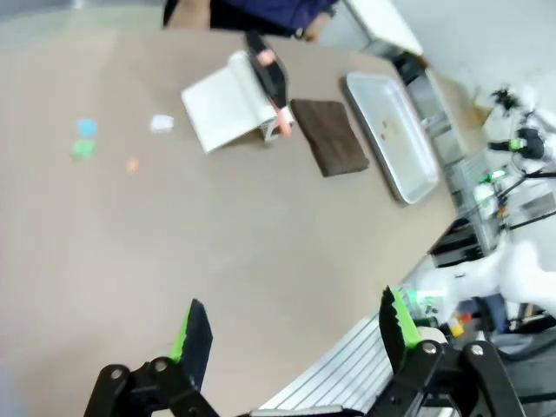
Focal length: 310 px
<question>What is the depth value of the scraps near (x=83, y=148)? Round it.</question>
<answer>12 in</answer>
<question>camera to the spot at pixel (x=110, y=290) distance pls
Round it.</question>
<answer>12 in</answer>
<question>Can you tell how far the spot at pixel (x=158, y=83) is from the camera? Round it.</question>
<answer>16 in</answer>
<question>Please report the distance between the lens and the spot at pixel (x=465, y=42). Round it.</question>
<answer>118 in</answer>
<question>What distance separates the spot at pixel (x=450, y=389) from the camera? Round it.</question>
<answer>3 in</answer>
